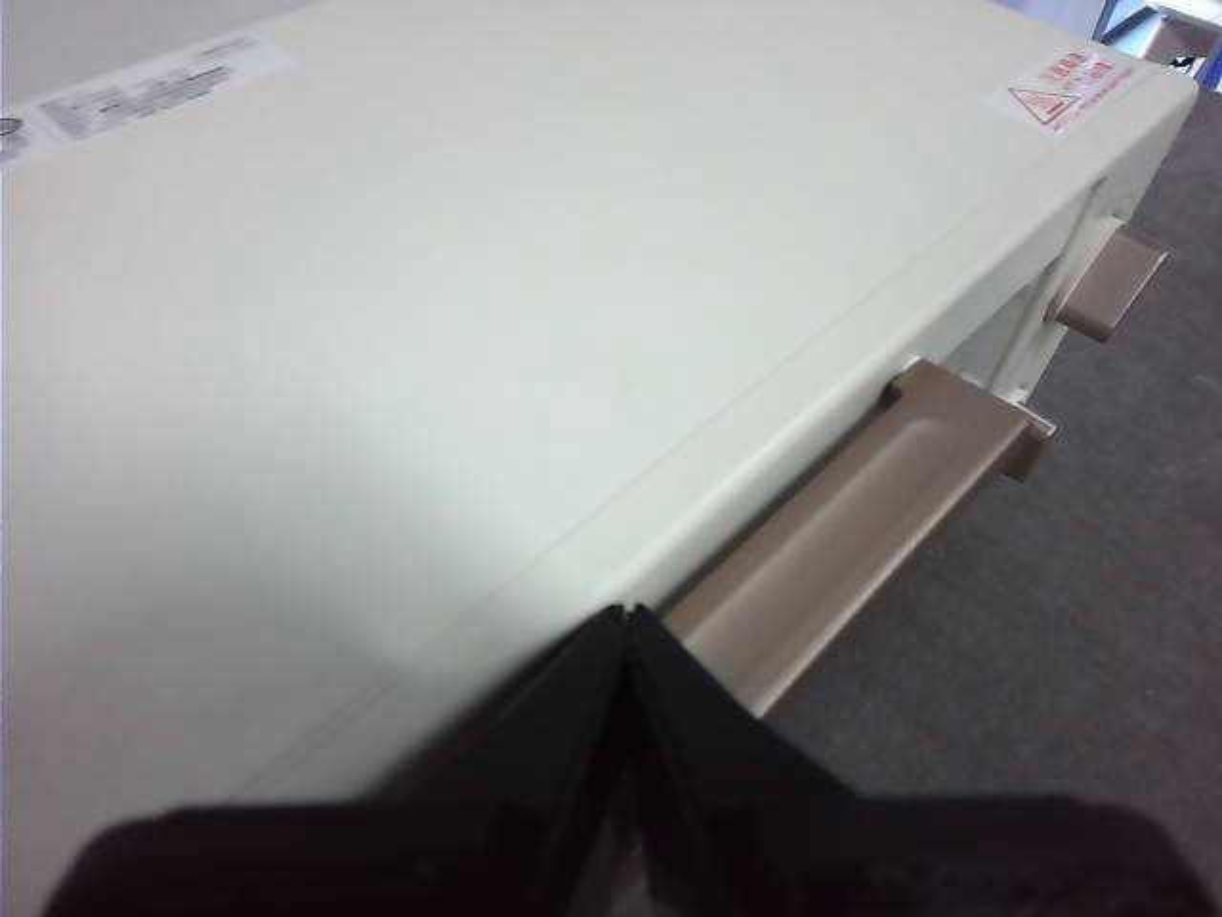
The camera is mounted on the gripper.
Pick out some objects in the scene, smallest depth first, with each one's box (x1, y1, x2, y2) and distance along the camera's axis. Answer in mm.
silver metal object: [664, 361, 1054, 713]; 151 mm
silver metal object: [1052, 225, 1169, 342]; 272 mm

